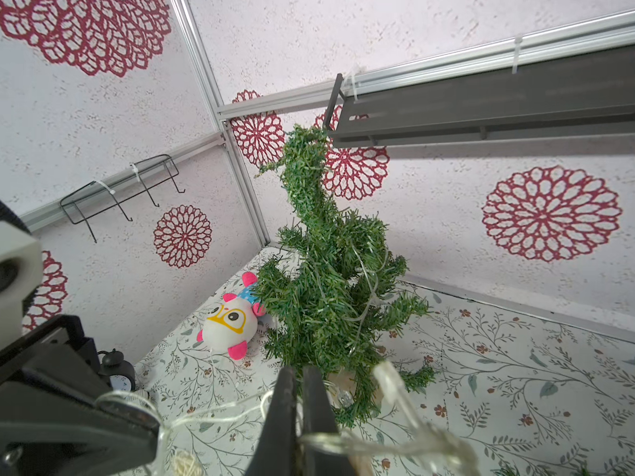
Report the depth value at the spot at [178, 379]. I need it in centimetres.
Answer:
56.5
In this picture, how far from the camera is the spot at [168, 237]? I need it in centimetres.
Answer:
70.7
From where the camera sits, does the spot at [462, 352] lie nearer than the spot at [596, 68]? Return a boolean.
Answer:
False
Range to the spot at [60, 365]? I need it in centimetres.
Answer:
13.3
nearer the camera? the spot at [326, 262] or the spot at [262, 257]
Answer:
spot at [326, 262]
